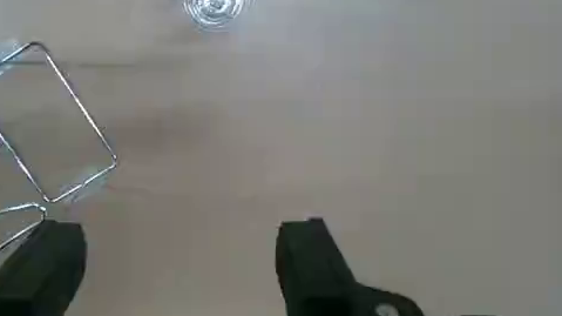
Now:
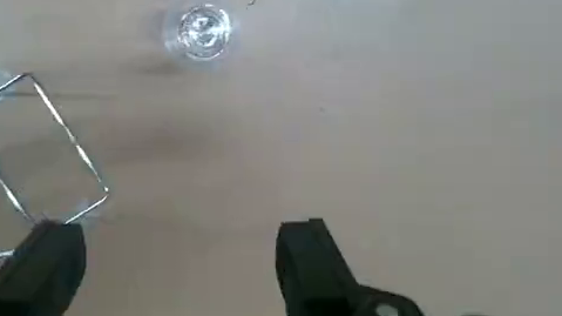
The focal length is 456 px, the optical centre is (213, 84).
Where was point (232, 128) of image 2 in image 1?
[239, 98]
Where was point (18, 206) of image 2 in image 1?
[29, 176]
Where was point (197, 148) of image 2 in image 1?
[204, 117]
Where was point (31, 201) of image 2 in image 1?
[41, 173]
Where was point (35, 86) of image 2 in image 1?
[45, 55]
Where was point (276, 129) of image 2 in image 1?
[281, 99]
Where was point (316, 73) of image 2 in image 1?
[320, 44]
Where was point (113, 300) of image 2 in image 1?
[120, 265]
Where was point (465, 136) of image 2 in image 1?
[462, 107]
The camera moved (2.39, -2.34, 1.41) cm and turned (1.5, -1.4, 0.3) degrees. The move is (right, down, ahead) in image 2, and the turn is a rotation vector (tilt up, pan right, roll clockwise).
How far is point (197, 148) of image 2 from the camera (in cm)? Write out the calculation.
Same point in image 1: (204, 117)
Lens distortion: small
With the camera's turn undone = (204, 117) rotated by (-1.5, 1.4, -0.3) degrees = (215, 129)
Parallax in y = 129 - 148 = -19 px
Pixels from centre = 129 - 84 = 45 px
Depth = (focal length · move down - pixels from centre · move ahead) / parallax = (456 · (-2.34) - 45 · 1.41) / (-19) = (-1067.04 - 63.45) / (-19) = -1130.49 / (-19) = 59.5 cm
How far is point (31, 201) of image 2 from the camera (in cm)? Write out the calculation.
Same point in image 1: (41, 173)
Lens distortion: small
With the camera's turn undone = (41, 173) rotated by (-1.5, 1.4, -0.3) degrees = (53, 185)
Parallax in x = 53 - 31 = 22 px
Pixels from centre = 53 - 213 = -160 px
Depth = (focal length · move right - pixels from centre · move ahead) / parallax = (456 · 2.39 - (-160) · 1.41) / 22 = (1089.84 - (-225.6)) / 22 = 1315.44 / 22 = 59.8 cm
